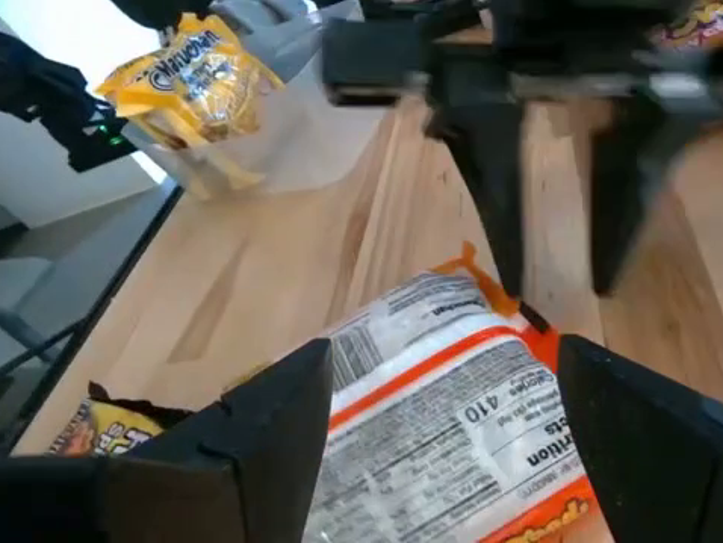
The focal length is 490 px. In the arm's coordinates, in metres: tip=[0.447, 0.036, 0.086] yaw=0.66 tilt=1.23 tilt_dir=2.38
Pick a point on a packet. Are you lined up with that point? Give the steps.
Packet: at (442, 437)
Spot straight below the gripper: (521, 480)
Error right in the image ≈ -0.022 m
Error up in the image ≈ 0.016 m
Image right, in the arm's axes = (cos(yaw), sin(yaw)) = (cos(0.66), sin(0.66)) = (0.790, 0.613)
Image up, in the arm's axes = (-sin(yaw), cos(yaw)) = (-0.613, 0.790)
Move = error right × image right + error up × image up = -0.022 × (0.790, 0.613) + 0.016 × (-0.613, 0.790) = (-0.027, -0.001) m
Goal = tip + move = (0.447, 0.036) + (-0.027, -0.001) = (0.420, 0.035) m
Length of the move = √((-0.027)² + (-0.001)²) = 0.027 m
Lined up (within 0.02 m)? 0.027 ≥ 0.02, so no
